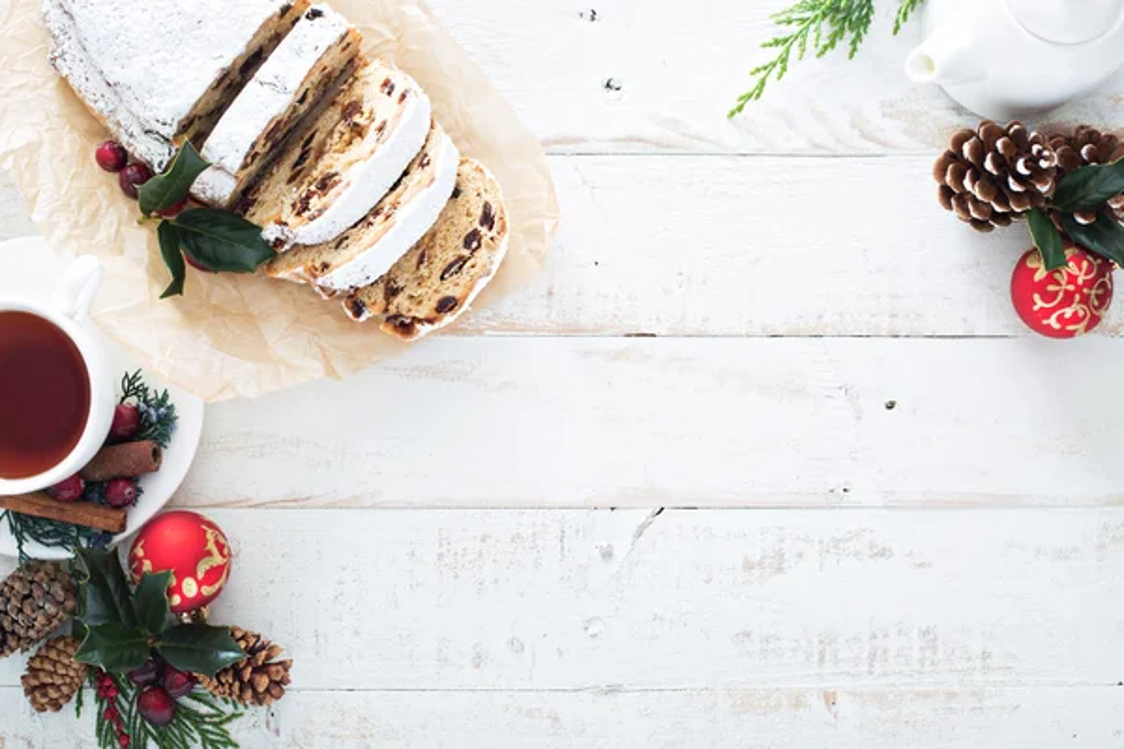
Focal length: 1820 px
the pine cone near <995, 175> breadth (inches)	2.3
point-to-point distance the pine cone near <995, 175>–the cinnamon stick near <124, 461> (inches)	19.9
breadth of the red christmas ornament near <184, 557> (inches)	2.2
